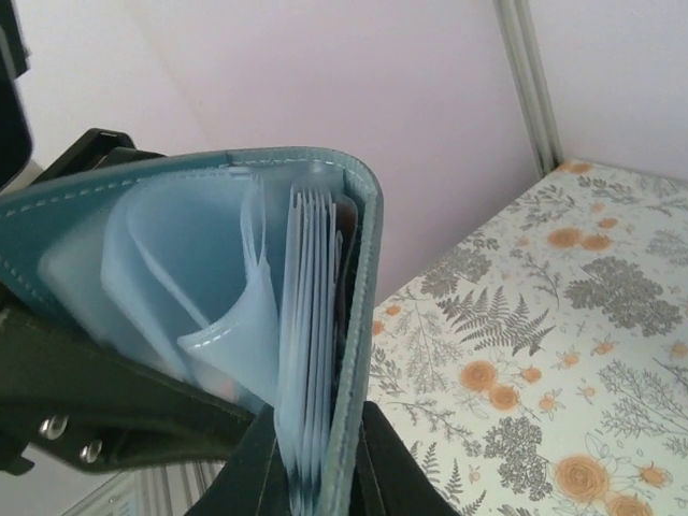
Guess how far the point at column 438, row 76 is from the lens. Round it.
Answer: approx. 65 centimetres
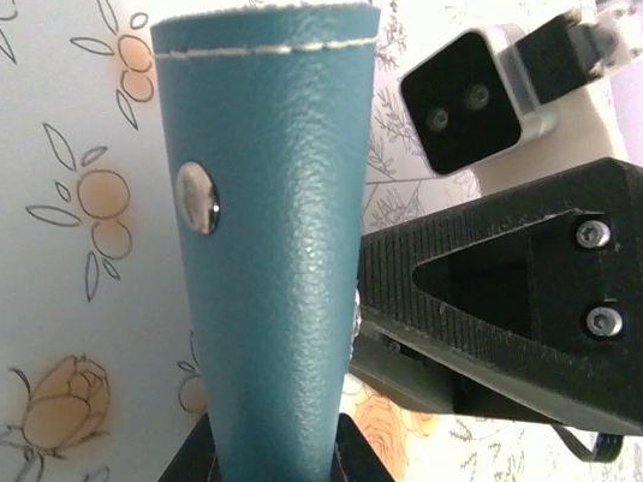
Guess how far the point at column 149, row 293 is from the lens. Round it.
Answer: approx. 12 centimetres
